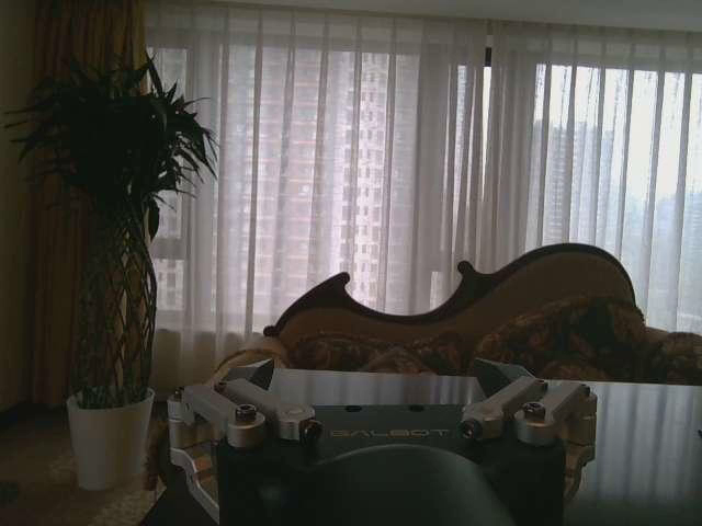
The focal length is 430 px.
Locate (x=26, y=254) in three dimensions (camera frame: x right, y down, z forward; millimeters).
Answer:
(-1732, -78, 2288)

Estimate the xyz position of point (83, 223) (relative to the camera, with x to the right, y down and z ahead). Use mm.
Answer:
(-1435, -248, 2302)

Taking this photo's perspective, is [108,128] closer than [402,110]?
Yes

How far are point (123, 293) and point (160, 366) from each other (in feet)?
2.698

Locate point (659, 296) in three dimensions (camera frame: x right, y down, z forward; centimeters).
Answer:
(185.0, 16.3, 257.6)

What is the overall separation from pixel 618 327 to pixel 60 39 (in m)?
2.970

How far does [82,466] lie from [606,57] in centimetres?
338.7

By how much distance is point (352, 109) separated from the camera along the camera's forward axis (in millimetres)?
2475

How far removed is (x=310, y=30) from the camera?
8.023 feet

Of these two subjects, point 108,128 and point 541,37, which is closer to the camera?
point 108,128

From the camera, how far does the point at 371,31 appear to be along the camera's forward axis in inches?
96.76

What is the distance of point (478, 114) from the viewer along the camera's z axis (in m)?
2.517

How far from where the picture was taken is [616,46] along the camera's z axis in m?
2.535

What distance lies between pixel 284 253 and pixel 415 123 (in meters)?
1.065

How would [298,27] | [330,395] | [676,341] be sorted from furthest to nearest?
1. [298,27]
2. [676,341]
3. [330,395]

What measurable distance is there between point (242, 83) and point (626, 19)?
207.2cm

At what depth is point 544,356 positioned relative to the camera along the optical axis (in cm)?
165.7

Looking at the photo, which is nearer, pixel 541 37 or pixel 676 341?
pixel 676 341

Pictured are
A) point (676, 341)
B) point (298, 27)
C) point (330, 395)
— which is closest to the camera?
point (330, 395)

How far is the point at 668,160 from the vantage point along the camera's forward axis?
8.388ft

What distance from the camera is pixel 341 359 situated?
1.655 metres

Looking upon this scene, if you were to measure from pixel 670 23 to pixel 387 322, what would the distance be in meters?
2.157

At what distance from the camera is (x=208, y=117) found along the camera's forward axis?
2.457 metres
